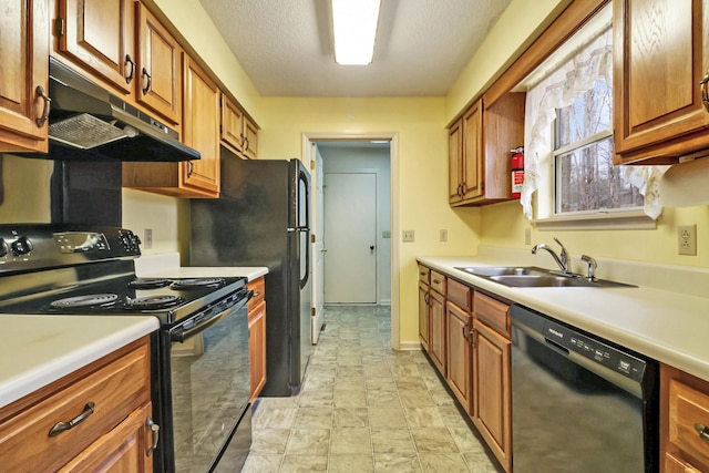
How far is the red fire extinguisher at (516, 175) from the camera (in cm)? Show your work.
Opposite edges: (517, 147), (517, 198)
Physical size ≈ 34.9 cm
Size in the image = 198 − 147 = 51 px
Focal length ≈ 340 px
Distance from the camera = focal length × physical size ÷ size in the image = 340 × 34.9 ÷ 51 = 232.7 cm
